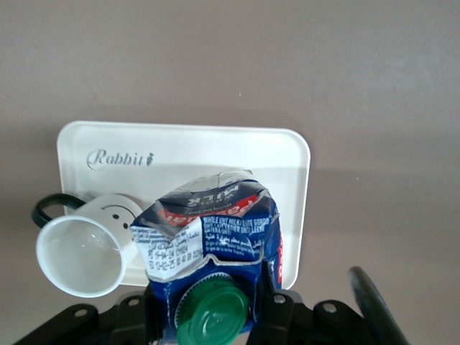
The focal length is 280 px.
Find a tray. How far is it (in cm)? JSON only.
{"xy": [139, 161], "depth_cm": 34.3}
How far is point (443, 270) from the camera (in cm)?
36.1
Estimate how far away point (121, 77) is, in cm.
32.4
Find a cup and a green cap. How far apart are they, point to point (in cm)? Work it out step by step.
Cup: at (87, 248), depth ≈ 33.2 cm
Green cap: at (213, 309), depth ≈ 12.0 cm
Offset in the image plane ≈ 16.9 cm
Depth offset = 33.2 - 12.0 = 21.2 cm
Straight-line distance = √(offset in the image plane² + depth offset²) = √(16.9² + 21.2²) = 27.1 cm
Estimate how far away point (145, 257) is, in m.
0.12
